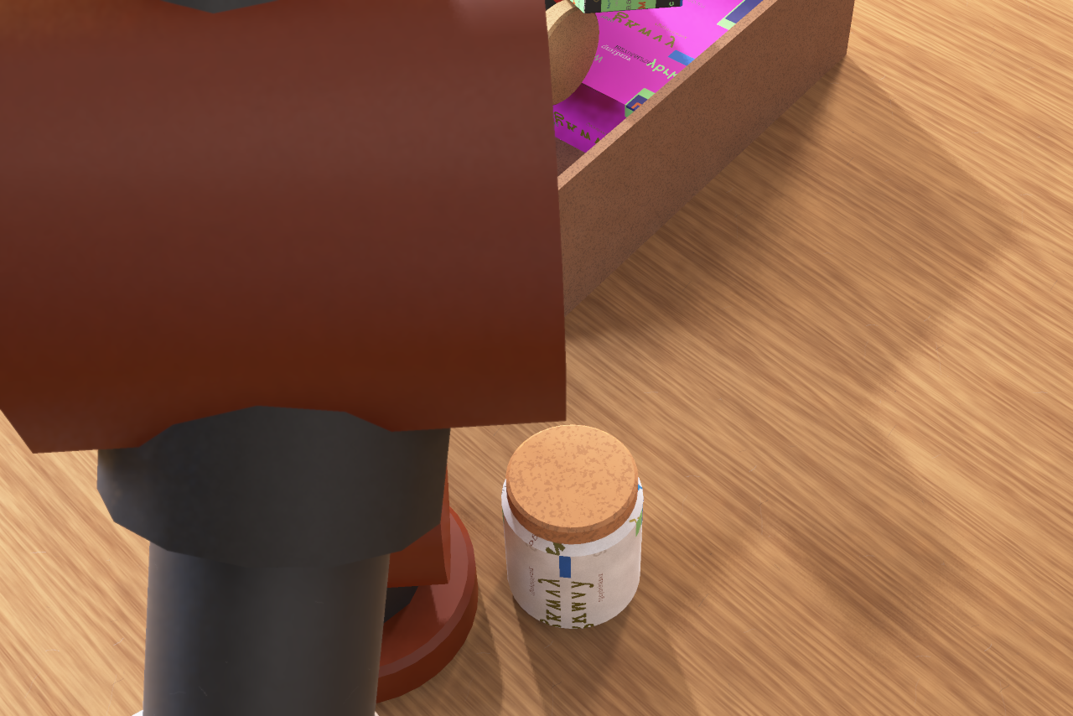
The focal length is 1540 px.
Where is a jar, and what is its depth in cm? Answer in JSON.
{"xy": [572, 526], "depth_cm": 80.8}
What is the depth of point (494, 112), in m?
0.295
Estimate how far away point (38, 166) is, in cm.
29.3
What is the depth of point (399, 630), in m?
0.847
